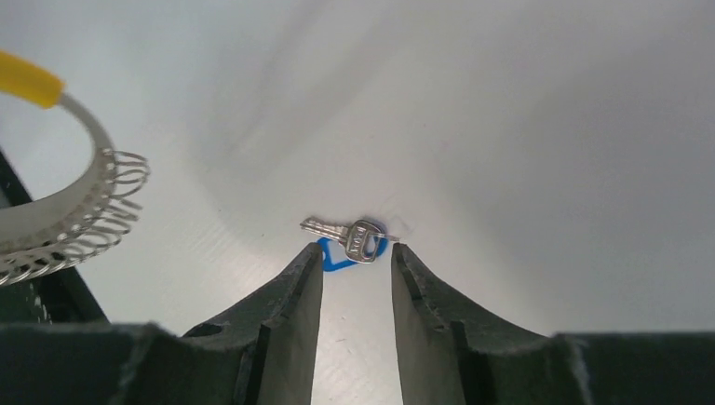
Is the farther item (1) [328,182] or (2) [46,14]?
(2) [46,14]

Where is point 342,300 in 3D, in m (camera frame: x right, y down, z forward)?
(-0.009, 0.060, 0.244)

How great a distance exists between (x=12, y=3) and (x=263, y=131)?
0.924ft

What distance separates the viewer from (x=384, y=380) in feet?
0.763

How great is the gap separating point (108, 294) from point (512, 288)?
281 mm

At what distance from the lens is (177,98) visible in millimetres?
292

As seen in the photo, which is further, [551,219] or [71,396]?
[551,219]

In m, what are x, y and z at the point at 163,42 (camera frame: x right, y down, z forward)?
(-0.146, -0.120, 0.301)

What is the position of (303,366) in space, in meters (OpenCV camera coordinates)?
(-0.013, 0.039, 0.096)

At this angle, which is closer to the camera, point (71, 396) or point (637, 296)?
point (71, 396)

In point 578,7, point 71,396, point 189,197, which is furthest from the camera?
point 189,197

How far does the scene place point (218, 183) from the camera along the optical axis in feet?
0.905

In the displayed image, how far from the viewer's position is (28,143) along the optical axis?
0.332 metres

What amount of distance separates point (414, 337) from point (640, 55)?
0.214 m

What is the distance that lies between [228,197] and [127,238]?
0.090 metres

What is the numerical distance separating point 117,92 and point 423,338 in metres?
0.325

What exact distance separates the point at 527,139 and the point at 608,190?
1.94 inches

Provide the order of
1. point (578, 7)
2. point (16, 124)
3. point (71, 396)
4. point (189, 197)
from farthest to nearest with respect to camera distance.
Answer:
point (16, 124) → point (189, 197) → point (578, 7) → point (71, 396)

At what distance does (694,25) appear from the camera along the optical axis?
8.05 inches

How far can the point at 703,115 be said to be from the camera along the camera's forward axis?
200 millimetres

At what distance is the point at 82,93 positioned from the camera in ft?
1.047

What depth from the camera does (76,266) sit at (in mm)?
306

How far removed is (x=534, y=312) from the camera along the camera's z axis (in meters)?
0.213
